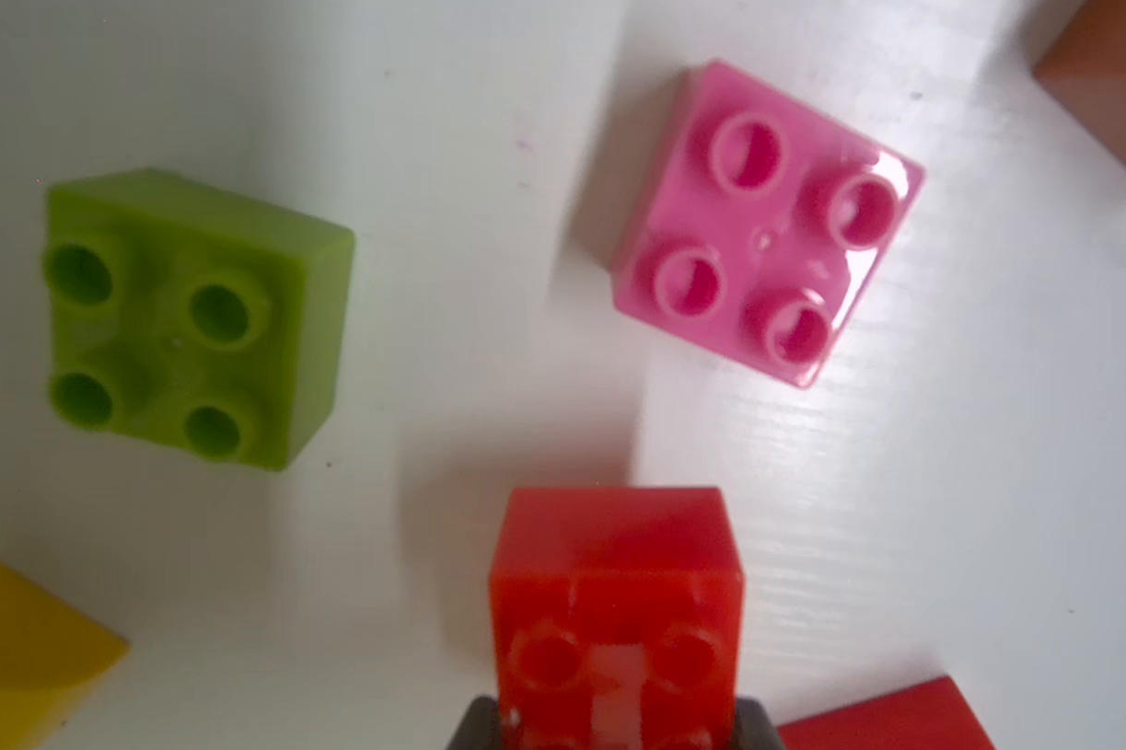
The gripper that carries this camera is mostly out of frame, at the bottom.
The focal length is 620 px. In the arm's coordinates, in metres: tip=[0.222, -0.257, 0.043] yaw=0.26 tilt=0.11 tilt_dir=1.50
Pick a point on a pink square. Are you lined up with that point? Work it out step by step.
Pink square: at (776, 205)
Where the gripper would land: (619, 732)
Gap right in the picture ≈ 0.022 m
Gap up in the picture ≈ 0.072 m
Picture right, in the arm's axes = (cos(yaw), sin(yaw)) = (cos(0.26), sin(0.26)) = (0.966, 0.257)
Picture up, in the arm's axes = (-sin(yaw), cos(yaw)) = (-0.257, 0.966)
Move = gap right × picture right + gap up × picture up = 0.022 × (0.966, 0.257) + 0.072 × (-0.257, 0.966) = (0.003, 0.075) m
New position = tip + move = (0.222, -0.257) + (0.003, 0.075) = (0.225, -0.182) m
Length of the move = √(0.003² + 0.075²) = 0.075 m
Lined up (within 0.02 m)? 0.075 ≥ 0.02, so no
